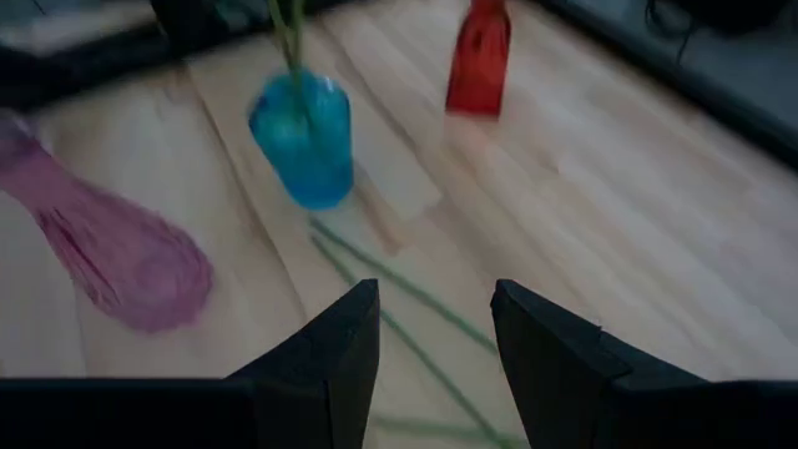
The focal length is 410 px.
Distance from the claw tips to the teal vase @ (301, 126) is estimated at 19.0 centimetres.
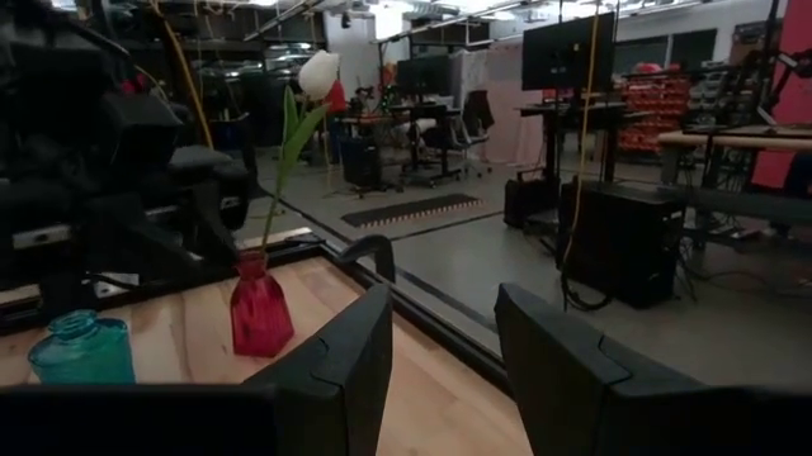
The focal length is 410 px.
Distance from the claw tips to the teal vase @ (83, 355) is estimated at 38.3 centimetres.
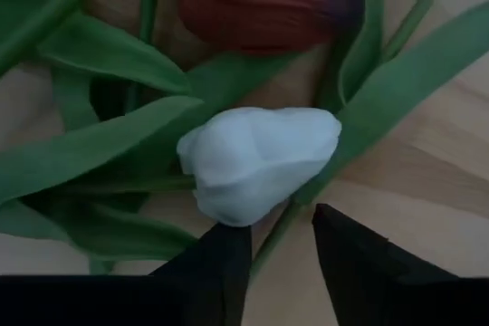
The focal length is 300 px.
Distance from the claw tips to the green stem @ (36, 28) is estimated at 9.4 centimetres.
